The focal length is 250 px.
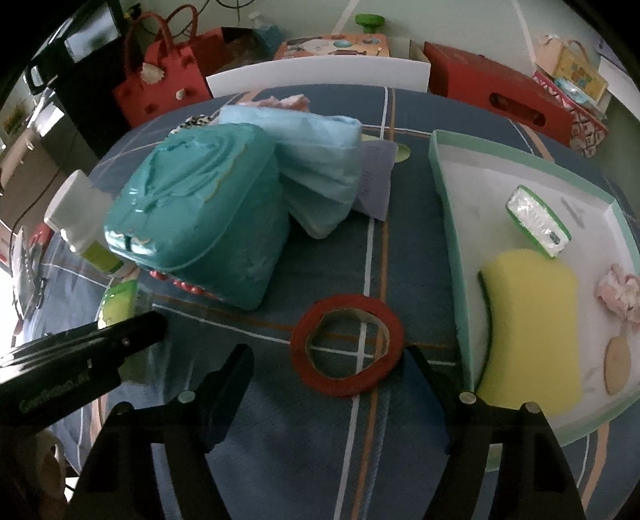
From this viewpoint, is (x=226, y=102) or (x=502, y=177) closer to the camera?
(x=502, y=177)

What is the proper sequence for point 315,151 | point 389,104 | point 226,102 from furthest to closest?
point 226,102
point 389,104
point 315,151

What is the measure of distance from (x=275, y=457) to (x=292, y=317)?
0.272ft

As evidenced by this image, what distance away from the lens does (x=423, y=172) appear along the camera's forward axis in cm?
17.9

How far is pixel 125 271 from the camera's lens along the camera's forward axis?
169 mm

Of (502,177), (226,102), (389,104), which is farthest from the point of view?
(226,102)

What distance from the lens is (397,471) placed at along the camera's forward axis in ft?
0.324

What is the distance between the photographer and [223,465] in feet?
0.349

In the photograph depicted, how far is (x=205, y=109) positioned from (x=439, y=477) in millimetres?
503

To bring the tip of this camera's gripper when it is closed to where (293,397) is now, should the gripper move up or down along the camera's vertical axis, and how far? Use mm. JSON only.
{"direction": "down", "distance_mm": 26}

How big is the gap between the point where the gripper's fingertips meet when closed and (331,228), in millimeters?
73

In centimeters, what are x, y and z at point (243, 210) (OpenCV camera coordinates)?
(-3.2, -2.9, 9.2)

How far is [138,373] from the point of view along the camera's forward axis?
0.107m

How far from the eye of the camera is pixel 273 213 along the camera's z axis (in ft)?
0.410

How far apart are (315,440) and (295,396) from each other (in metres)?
0.027

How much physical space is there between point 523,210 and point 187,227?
17.3 centimetres

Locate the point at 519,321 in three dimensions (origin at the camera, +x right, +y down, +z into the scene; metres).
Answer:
(0.099, 0.020, 0.095)

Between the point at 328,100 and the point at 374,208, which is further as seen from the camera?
the point at 328,100

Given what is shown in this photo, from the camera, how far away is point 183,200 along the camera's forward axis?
79mm

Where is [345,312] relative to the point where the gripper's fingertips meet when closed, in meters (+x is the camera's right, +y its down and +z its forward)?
(0.010, -0.021, 0.001)

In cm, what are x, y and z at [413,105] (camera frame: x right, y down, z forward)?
(11.3, -22.3, 23.7)

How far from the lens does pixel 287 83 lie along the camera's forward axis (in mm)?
319

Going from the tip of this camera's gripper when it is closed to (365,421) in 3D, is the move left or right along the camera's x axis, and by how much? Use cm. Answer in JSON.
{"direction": "right", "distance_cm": 2.1}

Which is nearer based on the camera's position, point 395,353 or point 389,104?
point 395,353

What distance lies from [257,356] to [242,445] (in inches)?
2.16

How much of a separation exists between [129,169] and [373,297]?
369 mm

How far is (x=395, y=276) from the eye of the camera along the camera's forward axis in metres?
0.145
